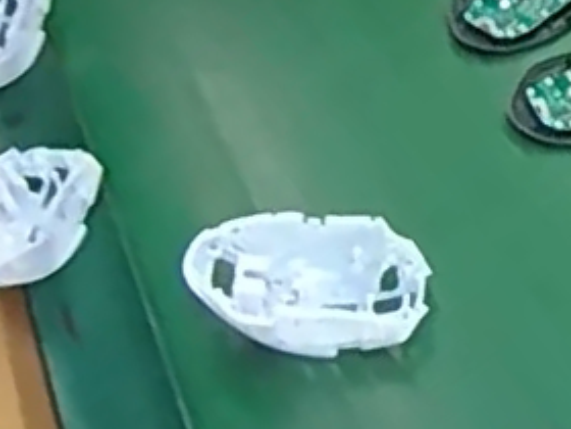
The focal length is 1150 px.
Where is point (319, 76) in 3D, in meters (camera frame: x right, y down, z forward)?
(0.021, -0.084, 0.701)

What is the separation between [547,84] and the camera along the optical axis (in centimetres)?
63.8

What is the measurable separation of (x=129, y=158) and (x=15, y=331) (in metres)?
0.149

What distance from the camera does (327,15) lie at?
2.400 feet

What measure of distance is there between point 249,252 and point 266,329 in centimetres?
4.5

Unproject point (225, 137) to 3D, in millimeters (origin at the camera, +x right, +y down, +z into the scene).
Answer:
(-36, -47, 702)

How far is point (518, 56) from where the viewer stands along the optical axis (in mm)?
667

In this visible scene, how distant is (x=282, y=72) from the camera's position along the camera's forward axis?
2.351ft

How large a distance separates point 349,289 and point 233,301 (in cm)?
5.9

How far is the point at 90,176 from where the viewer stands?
2.080 feet

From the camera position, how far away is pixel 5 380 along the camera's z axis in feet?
1.963

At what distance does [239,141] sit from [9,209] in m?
0.140

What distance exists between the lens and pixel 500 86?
25.70 inches

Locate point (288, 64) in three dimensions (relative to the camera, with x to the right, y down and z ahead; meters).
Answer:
(0.002, -0.094, 0.720)

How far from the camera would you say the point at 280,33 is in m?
0.742

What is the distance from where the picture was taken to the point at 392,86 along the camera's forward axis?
2.221 feet

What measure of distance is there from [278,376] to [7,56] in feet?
0.919
